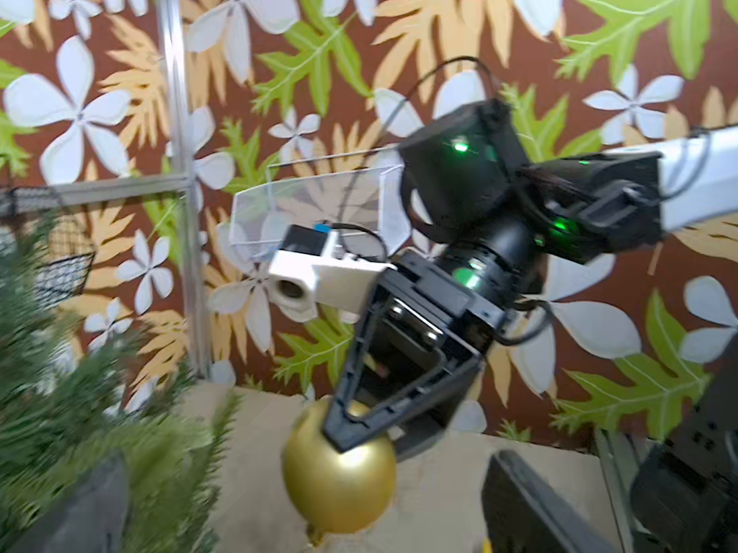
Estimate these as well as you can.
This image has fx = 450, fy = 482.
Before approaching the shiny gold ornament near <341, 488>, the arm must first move 0.014 m to the right and 0.105 m down.
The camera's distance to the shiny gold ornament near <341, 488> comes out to 0.205 m.
